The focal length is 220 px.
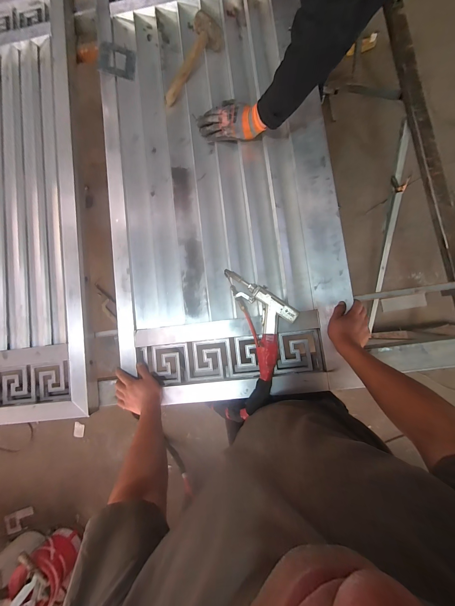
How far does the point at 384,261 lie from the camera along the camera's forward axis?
1.091 m

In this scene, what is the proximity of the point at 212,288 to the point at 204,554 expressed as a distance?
0.533m

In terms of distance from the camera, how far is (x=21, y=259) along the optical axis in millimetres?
761

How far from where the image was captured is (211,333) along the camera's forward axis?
2.206ft

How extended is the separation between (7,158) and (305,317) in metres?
1.180

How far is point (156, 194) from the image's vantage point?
715mm

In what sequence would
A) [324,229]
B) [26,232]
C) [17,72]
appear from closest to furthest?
[324,229] < [26,232] < [17,72]

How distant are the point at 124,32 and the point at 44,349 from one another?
112.5 cm

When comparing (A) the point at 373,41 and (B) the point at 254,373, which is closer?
(B) the point at 254,373

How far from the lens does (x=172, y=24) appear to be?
2.501 ft

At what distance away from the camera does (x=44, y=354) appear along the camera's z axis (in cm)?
70.7

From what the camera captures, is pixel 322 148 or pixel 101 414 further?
pixel 101 414

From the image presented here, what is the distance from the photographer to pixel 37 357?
709 mm

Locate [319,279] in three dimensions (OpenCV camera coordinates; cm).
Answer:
(25.9, -6.5, 63.5)

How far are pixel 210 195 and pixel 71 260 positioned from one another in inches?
19.08

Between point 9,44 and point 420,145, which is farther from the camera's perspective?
point 9,44

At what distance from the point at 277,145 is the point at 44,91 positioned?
2.887ft

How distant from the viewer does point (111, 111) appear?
0.749 meters

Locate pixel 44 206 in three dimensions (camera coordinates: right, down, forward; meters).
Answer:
(-0.625, -0.328, 0.765)

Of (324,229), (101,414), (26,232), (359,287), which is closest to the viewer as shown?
(324,229)

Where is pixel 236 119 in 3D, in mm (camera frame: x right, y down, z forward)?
(27, -546, 668)

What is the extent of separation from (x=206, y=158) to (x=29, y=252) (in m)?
0.672

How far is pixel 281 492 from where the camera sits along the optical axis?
0.818 ft
